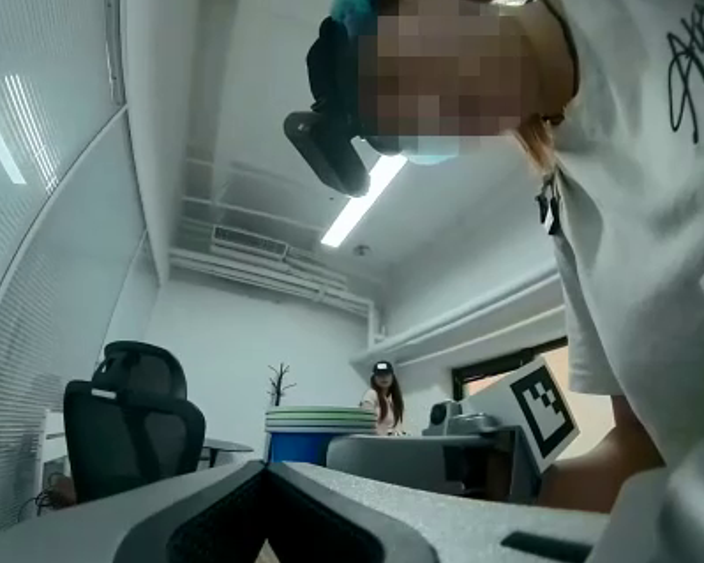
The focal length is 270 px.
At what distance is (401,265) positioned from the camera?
4224 millimetres

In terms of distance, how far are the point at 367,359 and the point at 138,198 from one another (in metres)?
3.375

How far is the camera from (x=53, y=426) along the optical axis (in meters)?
0.570

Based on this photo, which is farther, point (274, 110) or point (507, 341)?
point (507, 341)

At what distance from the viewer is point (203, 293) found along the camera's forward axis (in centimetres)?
316.0

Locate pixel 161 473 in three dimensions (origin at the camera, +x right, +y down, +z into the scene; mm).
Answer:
(-419, 445, 409)

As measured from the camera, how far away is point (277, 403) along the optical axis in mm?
2981

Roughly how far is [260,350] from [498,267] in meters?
2.916

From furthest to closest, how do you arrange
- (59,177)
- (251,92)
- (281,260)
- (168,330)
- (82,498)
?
(281,260) → (168,330) → (251,92) → (59,177) → (82,498)

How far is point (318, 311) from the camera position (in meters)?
4.100

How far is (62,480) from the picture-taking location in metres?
0.506

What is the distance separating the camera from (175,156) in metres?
2.142

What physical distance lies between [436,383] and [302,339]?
187.2 centimetres

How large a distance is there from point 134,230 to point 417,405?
11.974ft

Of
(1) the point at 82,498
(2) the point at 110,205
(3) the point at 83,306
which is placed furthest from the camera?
(2) the point at 110,205

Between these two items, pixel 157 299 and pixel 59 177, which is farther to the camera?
pixel 157 299

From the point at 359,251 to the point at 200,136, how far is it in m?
2.191

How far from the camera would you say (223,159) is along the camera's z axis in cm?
255.5

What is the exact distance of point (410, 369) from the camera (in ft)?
12.170

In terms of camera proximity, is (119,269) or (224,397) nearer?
(119,269)

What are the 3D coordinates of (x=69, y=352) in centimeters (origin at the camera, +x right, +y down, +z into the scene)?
(-143.4, 31.6, 85.2)

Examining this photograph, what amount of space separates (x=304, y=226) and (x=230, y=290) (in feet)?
4.440

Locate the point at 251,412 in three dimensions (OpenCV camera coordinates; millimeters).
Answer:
(-1139, 1549, 2760)
